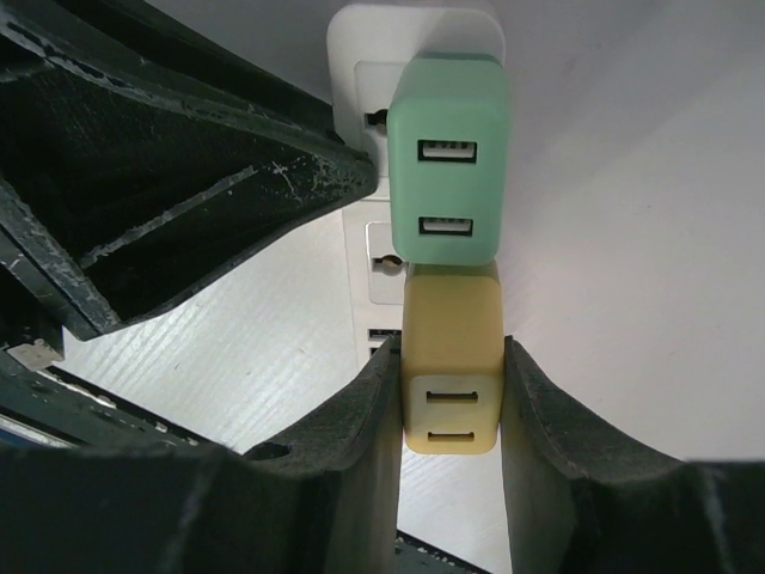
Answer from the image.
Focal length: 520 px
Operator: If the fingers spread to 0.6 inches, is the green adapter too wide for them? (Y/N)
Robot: Y
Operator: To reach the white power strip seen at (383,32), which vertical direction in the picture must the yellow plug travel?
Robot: up
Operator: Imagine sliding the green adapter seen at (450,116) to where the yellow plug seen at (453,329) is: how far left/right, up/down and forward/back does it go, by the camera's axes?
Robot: right: 0.0 inches, down: 1.8 inches and forward: 0.7 inches
